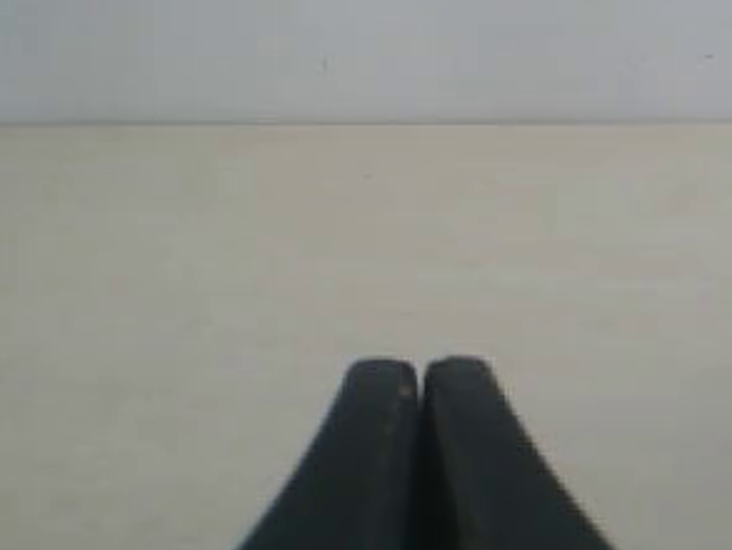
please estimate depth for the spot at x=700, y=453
Approximately 50.7 cm.
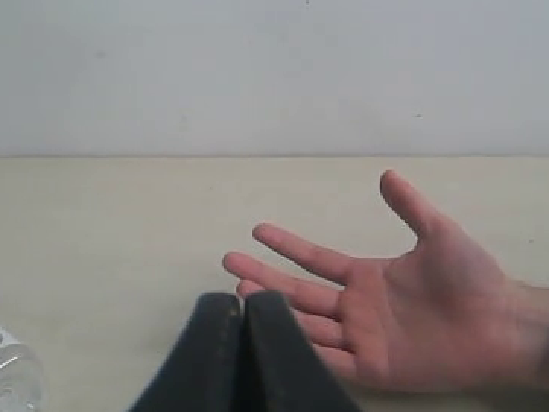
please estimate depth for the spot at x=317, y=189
Approximately 72.5 cm.
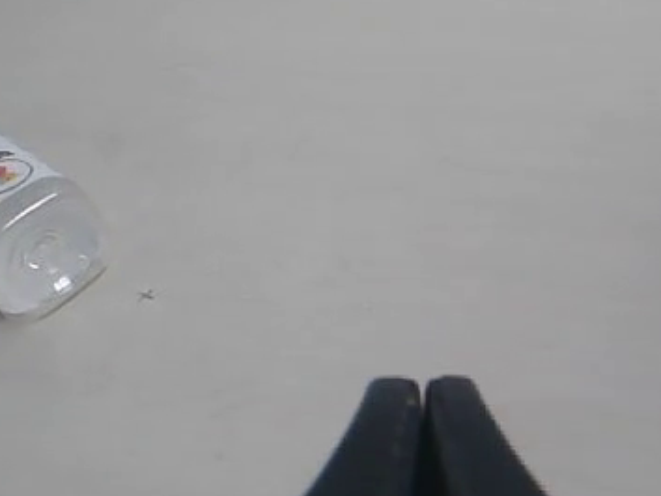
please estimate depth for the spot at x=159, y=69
Approximately 60.3 cm.
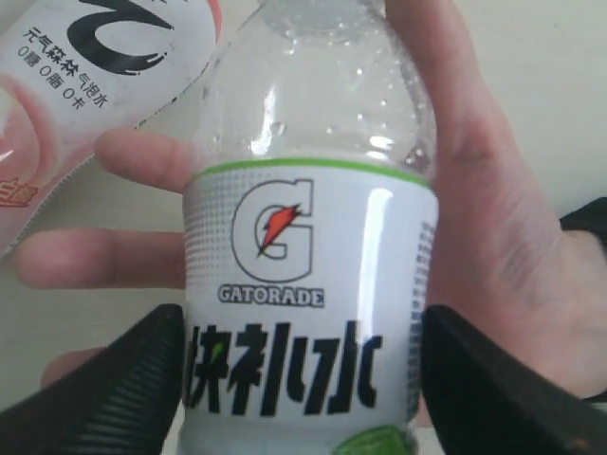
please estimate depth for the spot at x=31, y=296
Approximately 21.8 cm.
